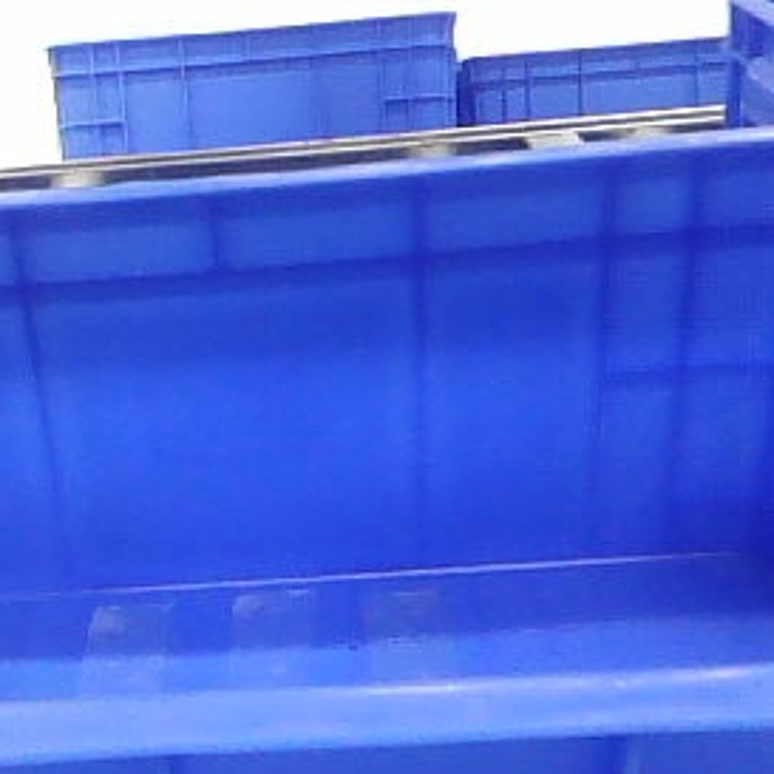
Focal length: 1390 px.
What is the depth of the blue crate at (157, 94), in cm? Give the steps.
Real span: about 39.5 cm
Edge pixels: (59, 103), (454, 69)
Span in the image = sqrt((454 - 59)^2 + (103 - 69)^2) = 396 px
Distance from the camera = focal length * real span / span in the image = 1390 * 39.5 / 396 = 138.6 cm
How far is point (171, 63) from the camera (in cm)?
138.3
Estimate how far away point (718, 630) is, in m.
0.484
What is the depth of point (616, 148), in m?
0.461
